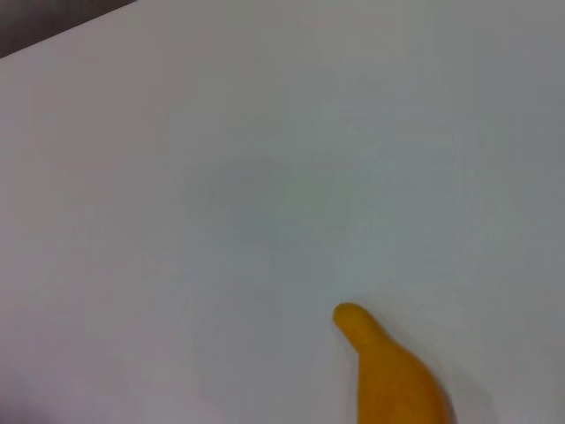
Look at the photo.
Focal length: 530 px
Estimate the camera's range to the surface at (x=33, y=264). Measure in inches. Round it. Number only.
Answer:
15
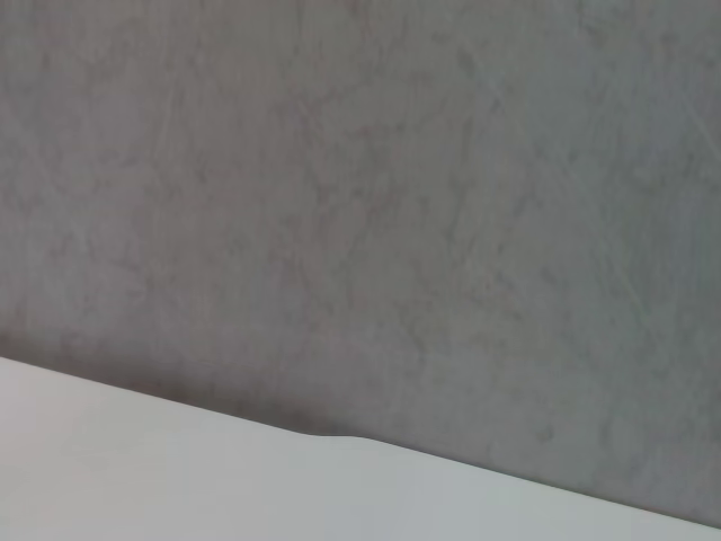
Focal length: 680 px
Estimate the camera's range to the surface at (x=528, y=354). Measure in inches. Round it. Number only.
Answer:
21
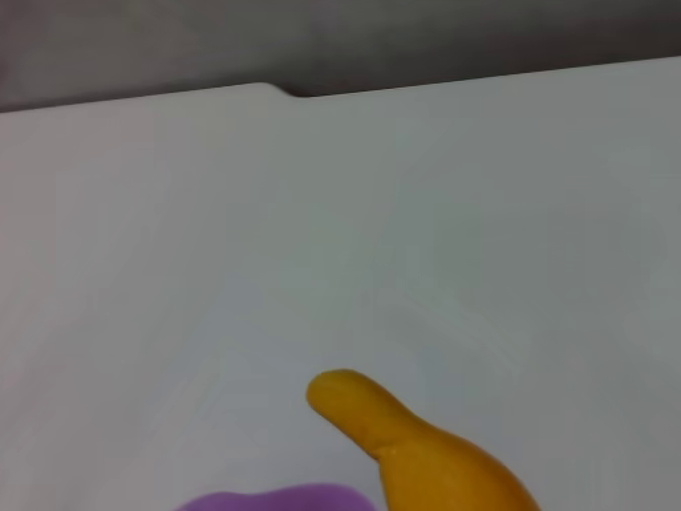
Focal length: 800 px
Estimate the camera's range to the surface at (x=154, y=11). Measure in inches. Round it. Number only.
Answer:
27
